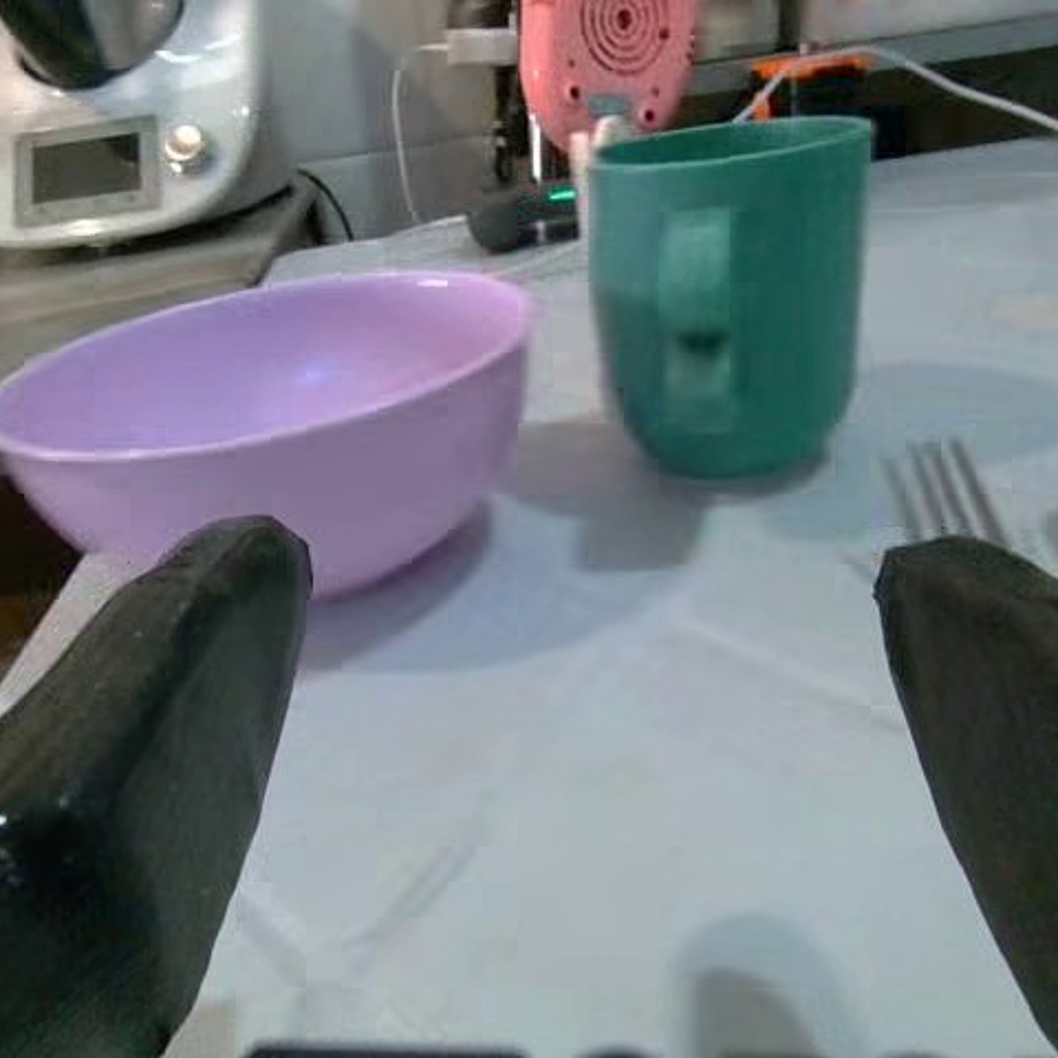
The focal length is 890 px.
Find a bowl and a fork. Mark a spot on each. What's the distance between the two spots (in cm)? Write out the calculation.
Bowl: pixel (338, 446), depth ≈ 18.4 cm
Fork: pixel (937, 486), depth ≈ 25.6 cm
Offset in the image plane ≈ 15.8 cm
Depth offset = 25.6 - 18.4 = 7.2 cm
Straight-line distance = sqrt(offset in the image plane^2 + depth offset^2) = sqrt(15.8^2 + 7.2^2) = 17.4 cm
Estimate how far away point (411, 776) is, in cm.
18.4
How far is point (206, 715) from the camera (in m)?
0.072
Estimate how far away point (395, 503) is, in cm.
20.6
